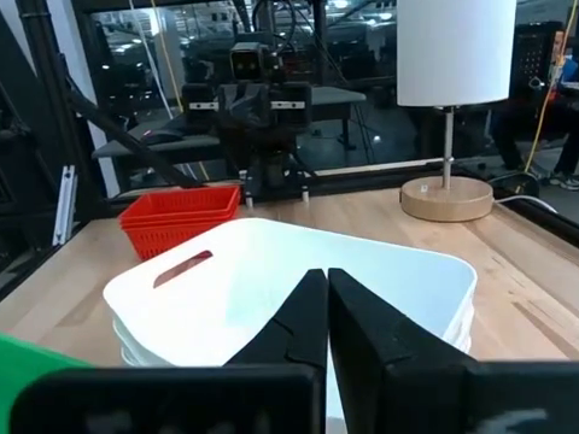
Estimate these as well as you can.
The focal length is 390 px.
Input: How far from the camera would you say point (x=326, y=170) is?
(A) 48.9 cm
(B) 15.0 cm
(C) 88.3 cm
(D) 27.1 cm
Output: C
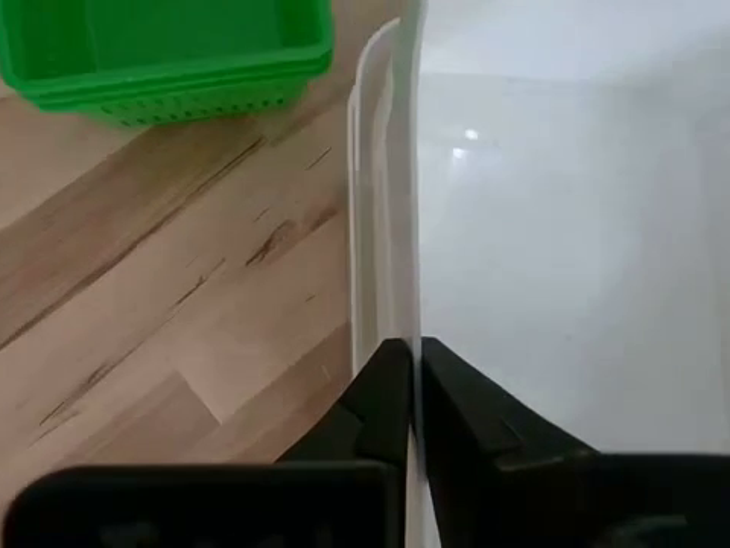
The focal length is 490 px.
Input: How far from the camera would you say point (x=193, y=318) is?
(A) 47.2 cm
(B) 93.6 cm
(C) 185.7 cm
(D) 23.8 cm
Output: D
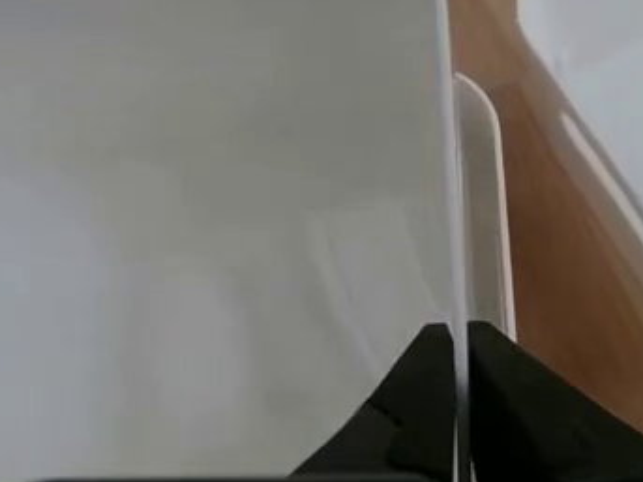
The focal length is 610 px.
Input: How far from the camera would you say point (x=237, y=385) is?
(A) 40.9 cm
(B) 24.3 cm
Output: B
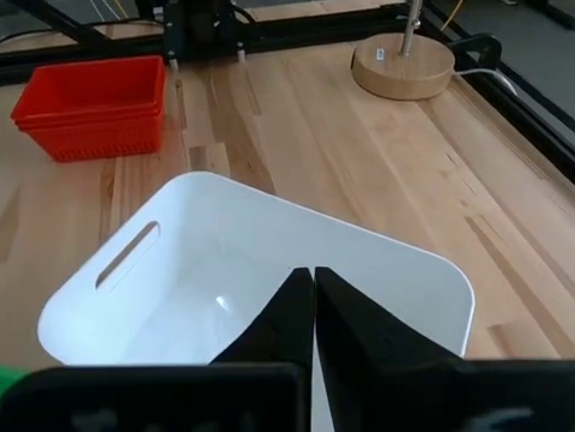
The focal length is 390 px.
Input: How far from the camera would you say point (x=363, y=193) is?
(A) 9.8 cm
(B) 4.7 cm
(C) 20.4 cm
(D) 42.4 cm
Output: D
